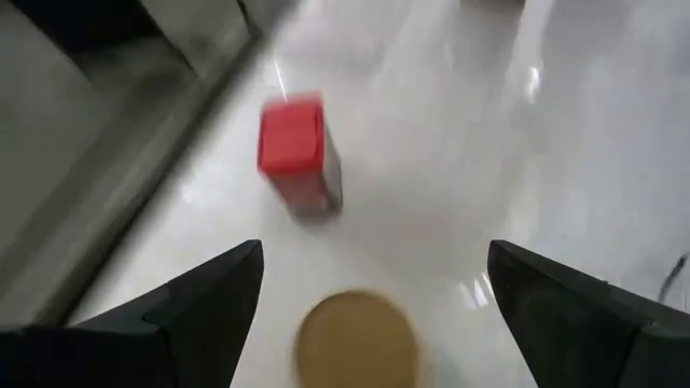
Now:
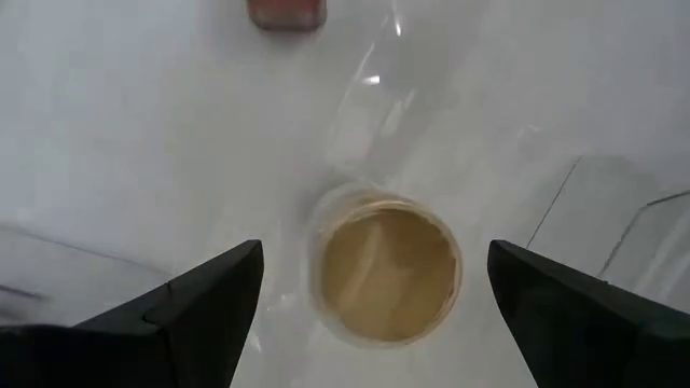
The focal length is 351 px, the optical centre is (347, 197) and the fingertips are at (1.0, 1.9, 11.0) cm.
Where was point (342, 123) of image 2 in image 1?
[363, 280]
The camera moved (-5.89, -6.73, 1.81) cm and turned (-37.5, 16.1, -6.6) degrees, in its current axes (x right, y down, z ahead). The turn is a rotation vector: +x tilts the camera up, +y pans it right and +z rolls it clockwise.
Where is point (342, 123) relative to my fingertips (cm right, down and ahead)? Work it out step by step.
Same point in image 1: (363, 280)
Lens distortion: small
With the camera's turn undone = (363, 280) rotated by (37.5, -16.1, 6.6) degrees = (261, 32)
Shift in y = 32 - 123 = -91 px
Pixels from centre = 32 - 197 = -165 px
Depth = (focal length × move down - pixels from centre × move ahead) / shift = (351 × (-6.73) - (-165) × 1.81) / (-91) = (-2362.23 - (-298.65)) / (-91) = -2063.58 / (-91) = 22.7 cm
Right of the camera = (x - centre x) × depth / focal length = (342 - 347) × 22.7 / 351 = -0.3 cm
Down from the camera = (y - centre y) × depth / focal length = (123 - 197) × 22.7 / 351 = -4.8 cm
From the fingertips = (right, down, depth) - fingertips = (-0.3, -4.8, 22.7) - (1.0, 1.9, 11.0) = (-1.3, -6.7, 11.7) cm
Would the fingertips close on that exact spot? no
